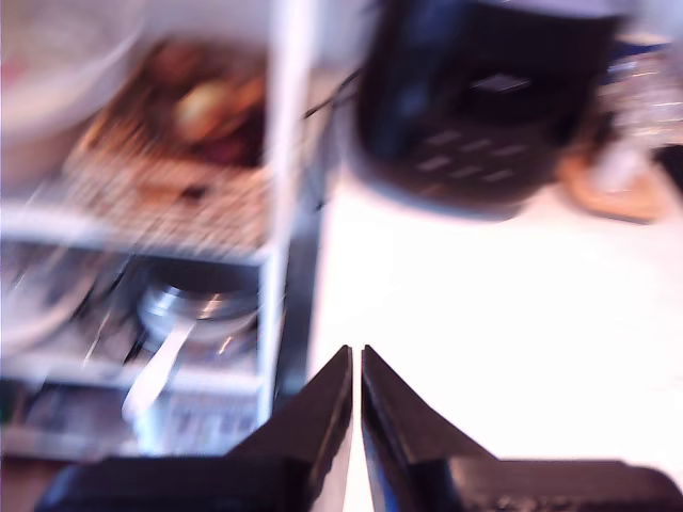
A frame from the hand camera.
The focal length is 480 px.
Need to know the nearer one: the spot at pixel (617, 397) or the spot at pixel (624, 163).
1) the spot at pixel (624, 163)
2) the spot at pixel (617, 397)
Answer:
2
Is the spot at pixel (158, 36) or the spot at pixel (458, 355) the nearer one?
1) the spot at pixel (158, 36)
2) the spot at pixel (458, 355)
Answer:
2
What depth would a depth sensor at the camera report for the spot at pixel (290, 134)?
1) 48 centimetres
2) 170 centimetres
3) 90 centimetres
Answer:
1
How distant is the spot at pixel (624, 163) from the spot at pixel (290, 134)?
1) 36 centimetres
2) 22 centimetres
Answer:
1
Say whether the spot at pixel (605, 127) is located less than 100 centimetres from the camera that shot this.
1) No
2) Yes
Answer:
2
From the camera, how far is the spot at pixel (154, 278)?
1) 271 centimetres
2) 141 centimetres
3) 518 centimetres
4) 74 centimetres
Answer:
4
